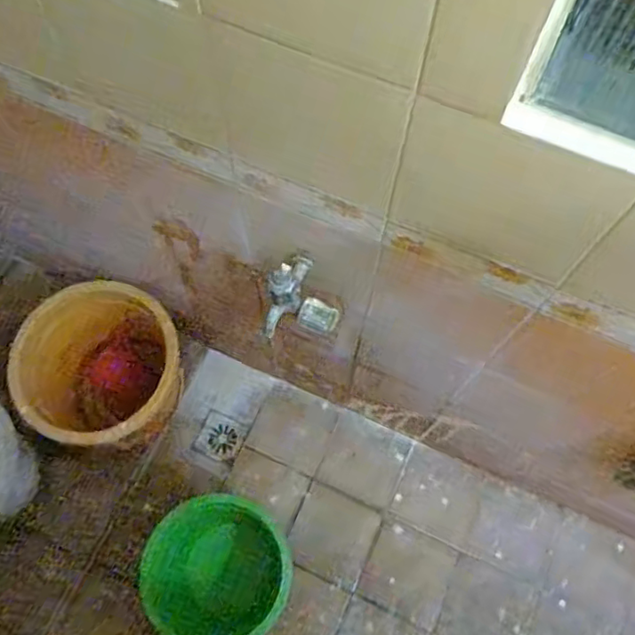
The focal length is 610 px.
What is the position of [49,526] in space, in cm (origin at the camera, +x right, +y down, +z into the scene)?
(-56.6, 44.2, 129.3)

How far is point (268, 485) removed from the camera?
1.50 metres

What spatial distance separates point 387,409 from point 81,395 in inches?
27.32

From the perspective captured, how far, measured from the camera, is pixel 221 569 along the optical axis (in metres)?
1.25

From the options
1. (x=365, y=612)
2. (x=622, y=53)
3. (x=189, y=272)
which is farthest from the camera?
(x=365, y=612)

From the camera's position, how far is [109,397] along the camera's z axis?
50.70 inches

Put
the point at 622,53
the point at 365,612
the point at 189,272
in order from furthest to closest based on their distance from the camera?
the point at 365,612 > the point at 189,272 > the point at 622,53

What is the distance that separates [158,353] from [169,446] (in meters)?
0.30

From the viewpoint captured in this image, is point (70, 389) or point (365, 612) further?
point (365, 612)

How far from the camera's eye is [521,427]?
142.7cm

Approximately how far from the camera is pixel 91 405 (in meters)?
1.27

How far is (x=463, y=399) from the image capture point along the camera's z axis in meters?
1.44

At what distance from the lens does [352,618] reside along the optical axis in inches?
55.00

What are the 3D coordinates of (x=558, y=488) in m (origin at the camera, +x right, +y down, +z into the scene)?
(0.557, 0.396, 1.419)

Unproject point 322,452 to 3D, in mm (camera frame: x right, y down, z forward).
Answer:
(12, 333, 1515)

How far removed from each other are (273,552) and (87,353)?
56.4 centimetres

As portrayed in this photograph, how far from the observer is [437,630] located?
140.2cm

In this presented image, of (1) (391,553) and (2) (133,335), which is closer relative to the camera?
(2) (133,335)

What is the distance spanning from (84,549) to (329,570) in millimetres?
555

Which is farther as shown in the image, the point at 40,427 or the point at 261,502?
the point at 261,502

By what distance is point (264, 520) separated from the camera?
1.30 metres

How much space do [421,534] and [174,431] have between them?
643 mm

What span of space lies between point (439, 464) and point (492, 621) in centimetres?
36.5
